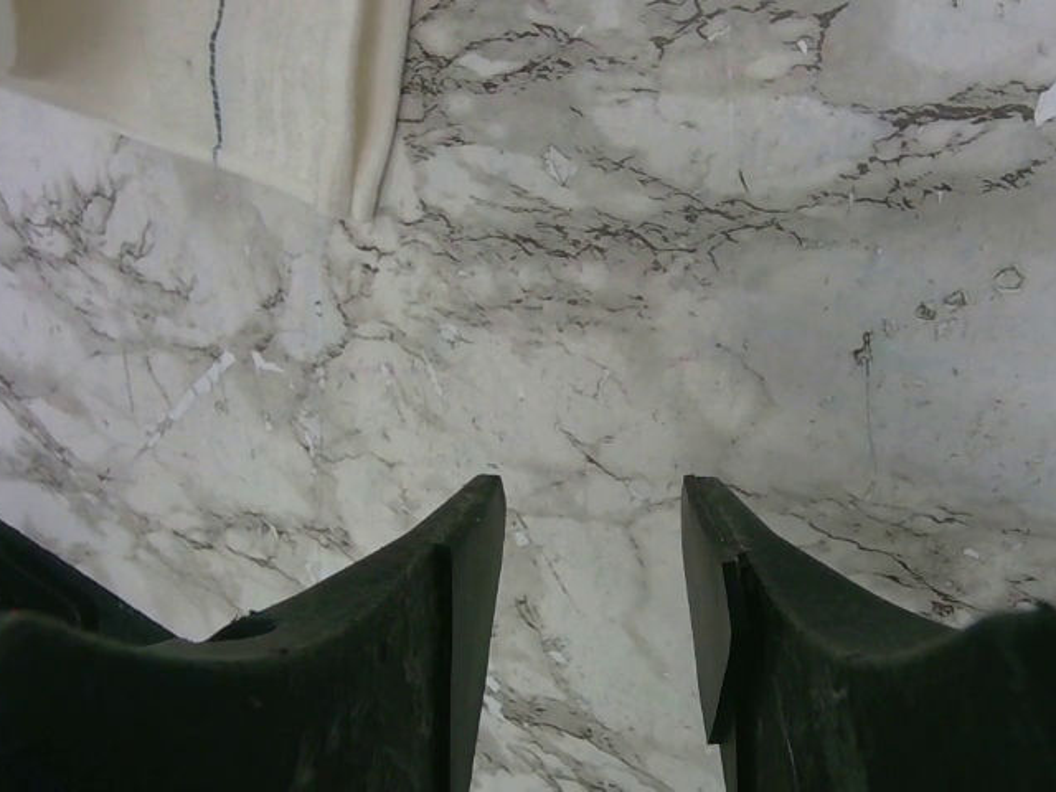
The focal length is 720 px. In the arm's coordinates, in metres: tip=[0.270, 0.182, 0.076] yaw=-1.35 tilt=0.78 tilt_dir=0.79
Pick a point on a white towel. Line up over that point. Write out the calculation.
White towel: pixel (249, 83)
Spot straight below the gripper: (705, 417)
Error right in the picture ~ -0.167 m
Error up in the picture ~ 0.102 m
Picture right, in the arm's axes = (cos(yaw), sin(yaw)) = (cos(-1.35), sin(-1.35)) = (0.219, -0.976)
Picture up, in the arm's axes = (-sin(yaw), cos(yaw)) = (0.976, 0.219)
Move = error right * picture right + error up * picture up = -0.167 * (0.219, -0.976) + 0.102 * (0.976, 0.219) = (0.063, 0.185) m
Goal = tip + move = (0.270, 0.182) + (0.063, 0.185) = (0.333, 0.367) m
Distance to move = sqrt(0.063**2 + 0.185**2) = 0.195 m
Lined up already (within 0.02 m)? 0.195 >= 0.02, so no
